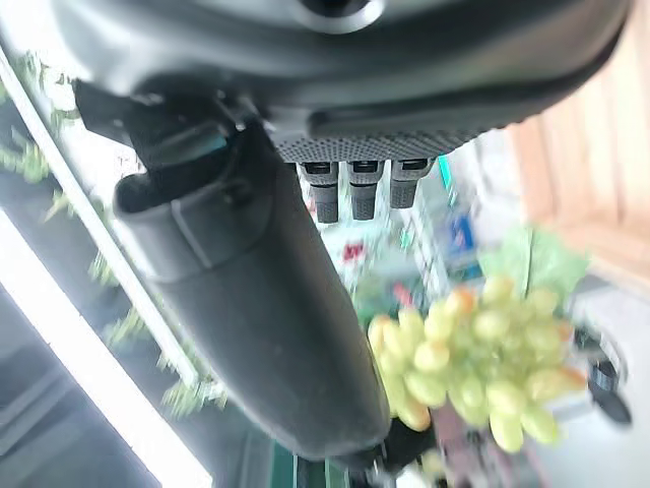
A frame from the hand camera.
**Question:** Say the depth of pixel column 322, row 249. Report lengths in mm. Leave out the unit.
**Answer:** 79

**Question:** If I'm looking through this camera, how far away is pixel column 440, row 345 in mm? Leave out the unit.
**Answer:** 189

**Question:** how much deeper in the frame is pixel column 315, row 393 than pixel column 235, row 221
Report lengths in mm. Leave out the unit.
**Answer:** 27

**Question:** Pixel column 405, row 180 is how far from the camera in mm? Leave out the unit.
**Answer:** 143

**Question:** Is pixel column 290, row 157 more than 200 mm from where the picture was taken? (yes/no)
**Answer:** No.

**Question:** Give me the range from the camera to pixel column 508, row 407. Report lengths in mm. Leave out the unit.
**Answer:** 180

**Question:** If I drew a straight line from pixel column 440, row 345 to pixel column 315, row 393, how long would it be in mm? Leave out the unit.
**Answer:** 129

